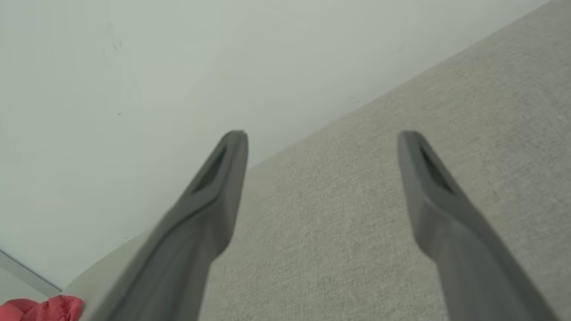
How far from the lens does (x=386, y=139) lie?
0.364 meters

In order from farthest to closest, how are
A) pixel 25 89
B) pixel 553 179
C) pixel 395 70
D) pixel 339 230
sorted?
pixel 25 89 > pixel 395 70 > pixel 339 230 > pixel 553 179

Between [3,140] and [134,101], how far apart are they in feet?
1.073

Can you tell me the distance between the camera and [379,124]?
1.305 feet

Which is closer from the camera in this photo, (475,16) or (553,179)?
(553,179)

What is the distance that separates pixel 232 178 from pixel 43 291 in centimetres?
122.5

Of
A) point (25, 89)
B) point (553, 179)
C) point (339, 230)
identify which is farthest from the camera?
point (25, 89)

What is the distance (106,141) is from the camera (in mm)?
770

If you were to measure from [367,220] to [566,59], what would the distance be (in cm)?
20.9

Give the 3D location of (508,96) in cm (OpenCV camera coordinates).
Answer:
(18.4, -5.2, 29.3)

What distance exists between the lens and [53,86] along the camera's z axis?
0.712 m

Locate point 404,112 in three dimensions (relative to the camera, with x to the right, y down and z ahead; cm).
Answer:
(12.4, -5.0, 38.3)

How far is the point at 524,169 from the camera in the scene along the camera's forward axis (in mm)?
237

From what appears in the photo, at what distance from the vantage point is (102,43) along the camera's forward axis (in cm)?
64.5

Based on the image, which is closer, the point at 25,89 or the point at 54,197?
the point at 25,89

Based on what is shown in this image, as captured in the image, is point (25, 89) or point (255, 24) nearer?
point (255, 24)

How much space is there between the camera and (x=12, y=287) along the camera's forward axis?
40.56 inches

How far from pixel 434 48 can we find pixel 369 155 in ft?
0.993

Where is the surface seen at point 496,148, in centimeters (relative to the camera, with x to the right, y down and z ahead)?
(15.3, -0.9, 26.3)

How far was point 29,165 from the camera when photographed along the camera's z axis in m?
0.842

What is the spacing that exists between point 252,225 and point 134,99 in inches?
16.33

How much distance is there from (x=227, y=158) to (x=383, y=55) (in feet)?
1.774

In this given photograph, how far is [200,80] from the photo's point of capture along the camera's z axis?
657 millimetres
